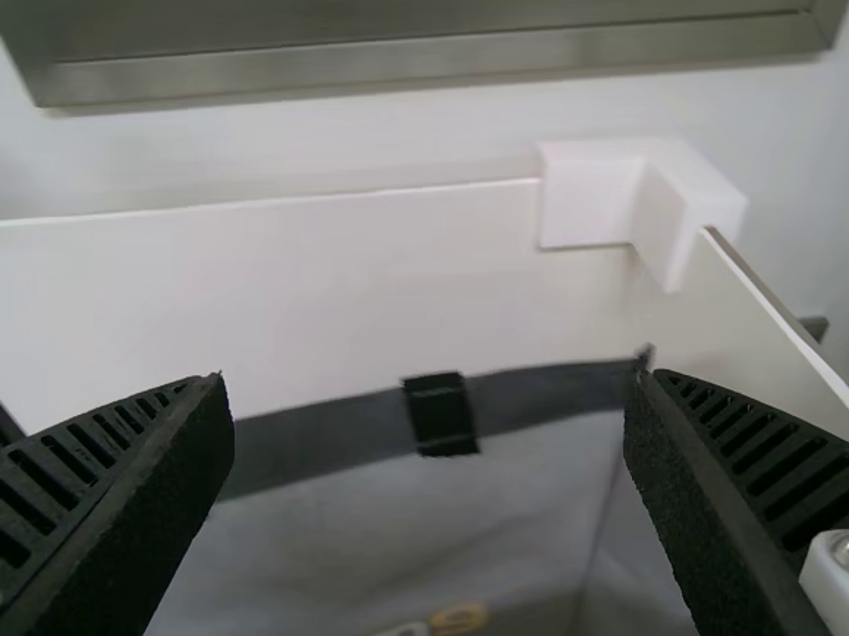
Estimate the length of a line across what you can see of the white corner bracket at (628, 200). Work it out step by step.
True size ≈ 12.1 cm
Opposite edges: (543, 170), (735, 239)
Apparent size = √((735 − 543)² + (239 − 170)²) = 204 px
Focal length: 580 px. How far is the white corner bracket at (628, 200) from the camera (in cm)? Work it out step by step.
Depth = focal length × true size / apparent size = 580 × 12.1 / 204 = 34.4 cm
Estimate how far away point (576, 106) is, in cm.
52.2
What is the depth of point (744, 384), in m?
0.284
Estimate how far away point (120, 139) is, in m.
0.481
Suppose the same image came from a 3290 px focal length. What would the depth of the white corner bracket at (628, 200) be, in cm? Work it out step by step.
Depth = focal length × true size / apparent size = 3290 × 12.1 / 204 = 195.1 cm
